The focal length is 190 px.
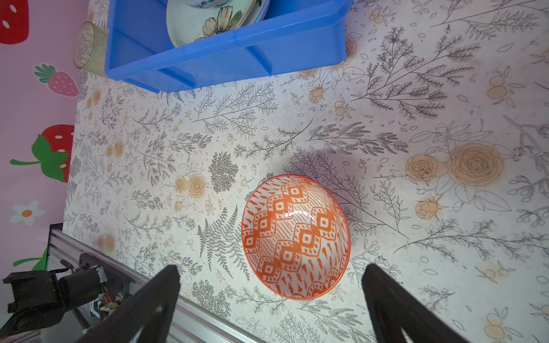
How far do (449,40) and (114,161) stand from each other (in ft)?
2.04

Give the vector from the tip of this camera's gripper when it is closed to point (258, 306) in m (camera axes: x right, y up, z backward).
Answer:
(-0.017, -0.133, -0.177)

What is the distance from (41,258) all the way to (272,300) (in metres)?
0.76

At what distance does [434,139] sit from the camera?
0.20 m

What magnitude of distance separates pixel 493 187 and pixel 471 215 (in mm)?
30

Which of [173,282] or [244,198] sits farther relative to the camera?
[244,198]

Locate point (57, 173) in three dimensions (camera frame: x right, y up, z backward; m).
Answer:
(-0.650, -0.019, -0.585)

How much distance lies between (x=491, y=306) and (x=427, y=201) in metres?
0.10

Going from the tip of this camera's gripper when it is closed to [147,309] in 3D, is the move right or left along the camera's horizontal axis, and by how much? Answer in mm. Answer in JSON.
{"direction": "left", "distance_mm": 45}

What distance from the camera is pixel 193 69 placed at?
10.92 inches

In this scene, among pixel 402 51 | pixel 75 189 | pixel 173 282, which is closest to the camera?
pixel 173 282

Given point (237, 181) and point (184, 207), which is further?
point (184, 207)

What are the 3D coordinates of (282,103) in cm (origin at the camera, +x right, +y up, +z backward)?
(1.6, 8.5, -27.6)

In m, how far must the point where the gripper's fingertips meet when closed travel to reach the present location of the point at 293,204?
0.15

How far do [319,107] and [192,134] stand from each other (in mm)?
229

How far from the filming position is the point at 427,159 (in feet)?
0.66

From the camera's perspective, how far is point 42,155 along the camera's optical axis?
1.824 feet

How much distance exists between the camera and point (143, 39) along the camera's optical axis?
0.34 m

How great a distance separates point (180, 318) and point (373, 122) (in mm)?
415

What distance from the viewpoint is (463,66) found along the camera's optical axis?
0.19 meters

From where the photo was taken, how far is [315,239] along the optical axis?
232 mm

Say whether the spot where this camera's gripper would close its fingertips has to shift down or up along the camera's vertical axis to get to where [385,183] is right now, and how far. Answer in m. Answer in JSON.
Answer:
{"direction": "up", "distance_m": 0.033}

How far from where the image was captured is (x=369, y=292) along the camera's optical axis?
9.0 centimetres

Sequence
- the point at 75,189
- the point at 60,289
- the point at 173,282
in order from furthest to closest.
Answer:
the point at 75,189, the point at 60,289, the point at 173,282

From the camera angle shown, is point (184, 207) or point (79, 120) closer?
point (184, 207)

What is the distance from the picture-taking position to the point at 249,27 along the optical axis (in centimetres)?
18.7

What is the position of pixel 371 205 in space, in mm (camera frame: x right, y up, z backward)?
(114, -41, -219)
